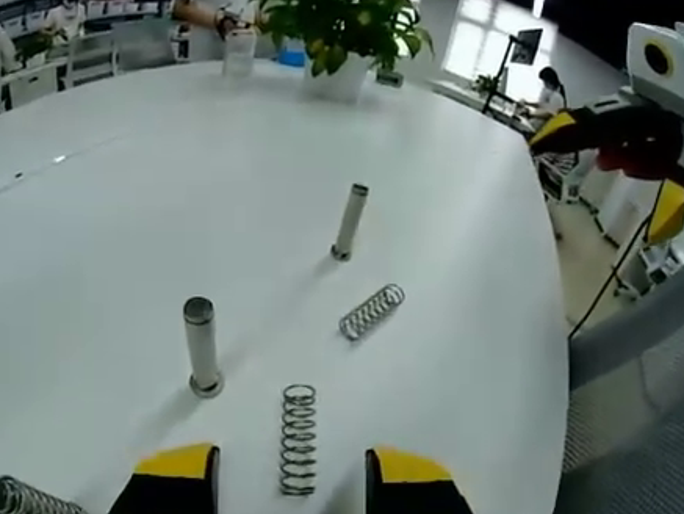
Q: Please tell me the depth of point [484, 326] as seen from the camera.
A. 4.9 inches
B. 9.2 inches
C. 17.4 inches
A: B
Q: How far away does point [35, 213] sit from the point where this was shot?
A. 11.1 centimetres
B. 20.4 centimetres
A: B
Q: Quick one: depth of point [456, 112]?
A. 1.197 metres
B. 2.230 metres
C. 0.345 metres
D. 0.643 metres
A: A
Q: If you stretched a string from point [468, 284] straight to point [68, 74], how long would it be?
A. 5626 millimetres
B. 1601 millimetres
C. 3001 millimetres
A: C
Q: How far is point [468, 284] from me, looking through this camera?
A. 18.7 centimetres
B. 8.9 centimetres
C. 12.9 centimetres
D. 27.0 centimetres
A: D
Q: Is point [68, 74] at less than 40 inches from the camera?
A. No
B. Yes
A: A
